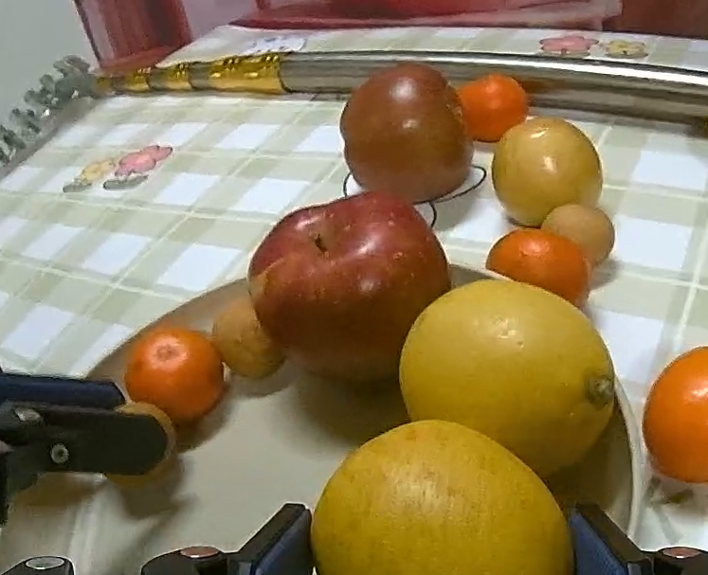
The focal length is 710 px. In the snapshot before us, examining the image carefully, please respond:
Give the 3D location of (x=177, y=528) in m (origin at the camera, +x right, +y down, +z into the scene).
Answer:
(-0.059, 0.077, 0.217)

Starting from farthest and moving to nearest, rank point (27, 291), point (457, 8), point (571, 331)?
point (457, 8)
point (27, 291)
point (571, 331)

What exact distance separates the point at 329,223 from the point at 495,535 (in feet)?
0.425

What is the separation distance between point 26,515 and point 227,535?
73mm

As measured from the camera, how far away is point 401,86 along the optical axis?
312 mm

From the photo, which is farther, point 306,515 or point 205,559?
point 306,515

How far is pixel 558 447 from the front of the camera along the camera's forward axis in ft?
0.545

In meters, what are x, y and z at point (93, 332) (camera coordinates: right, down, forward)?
(-0.126, 0.020, 0.325)

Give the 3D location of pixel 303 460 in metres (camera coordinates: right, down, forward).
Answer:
(-0.017, 0.056, 0.226)

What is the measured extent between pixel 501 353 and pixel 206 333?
13.9 centimetres

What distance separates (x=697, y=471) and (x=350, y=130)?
0.214 m

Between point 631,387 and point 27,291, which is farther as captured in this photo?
point 27,291

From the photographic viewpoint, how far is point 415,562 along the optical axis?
11.8 cm

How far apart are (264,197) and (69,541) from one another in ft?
0.713

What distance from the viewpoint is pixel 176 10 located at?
0.870 m

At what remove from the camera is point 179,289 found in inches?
13.15

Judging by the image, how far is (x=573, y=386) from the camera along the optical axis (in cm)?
16.3

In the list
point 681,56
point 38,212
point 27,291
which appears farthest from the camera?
point 38,212

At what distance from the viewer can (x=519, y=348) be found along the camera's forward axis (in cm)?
16.5

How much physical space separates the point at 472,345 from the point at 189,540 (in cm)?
11.4

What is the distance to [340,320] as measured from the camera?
8.16 inches

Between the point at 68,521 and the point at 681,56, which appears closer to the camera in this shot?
the point at 68,521

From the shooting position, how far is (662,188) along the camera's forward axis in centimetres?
30.4
